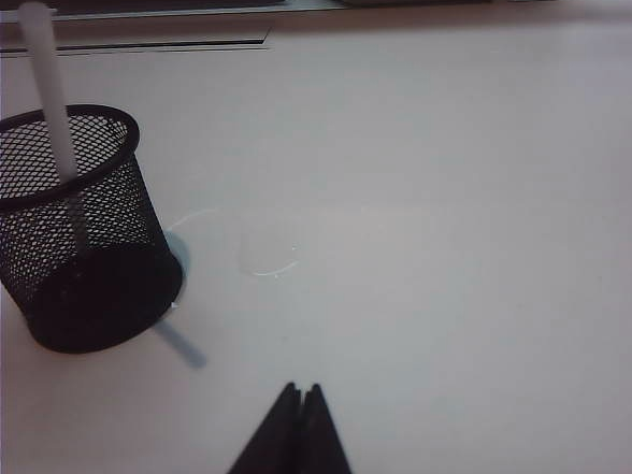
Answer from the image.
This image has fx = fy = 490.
Distance from the claw tips to the holder at pixel 81,238 is estimated at 185 mm.
